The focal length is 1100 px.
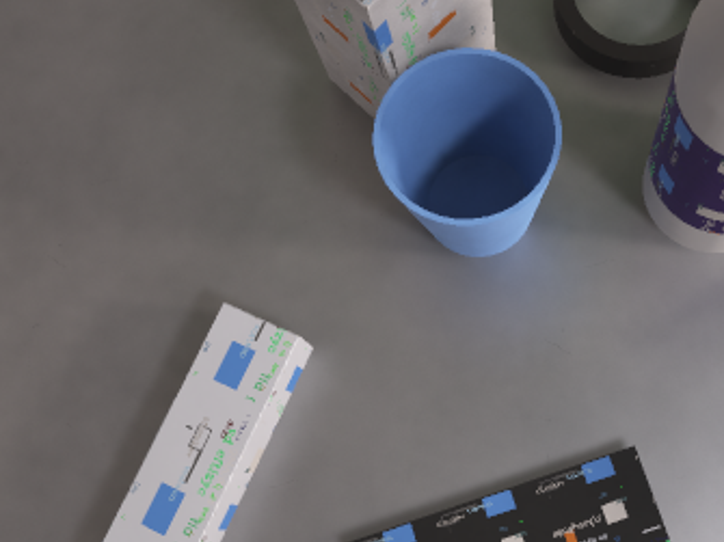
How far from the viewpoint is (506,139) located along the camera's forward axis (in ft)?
1.940

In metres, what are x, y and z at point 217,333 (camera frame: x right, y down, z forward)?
(-0.075, 0.032, 0.586)

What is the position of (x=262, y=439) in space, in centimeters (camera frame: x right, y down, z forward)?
(-5.2, 8.8, 59.4)

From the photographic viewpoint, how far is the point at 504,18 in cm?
64.4

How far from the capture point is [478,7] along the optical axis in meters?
0.542

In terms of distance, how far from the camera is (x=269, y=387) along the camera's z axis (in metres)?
0.576

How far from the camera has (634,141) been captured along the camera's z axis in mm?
615

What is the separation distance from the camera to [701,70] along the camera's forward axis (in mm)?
420

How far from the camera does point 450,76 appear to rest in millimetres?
539

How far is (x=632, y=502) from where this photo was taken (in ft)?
1.842

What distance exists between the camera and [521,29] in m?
0.641
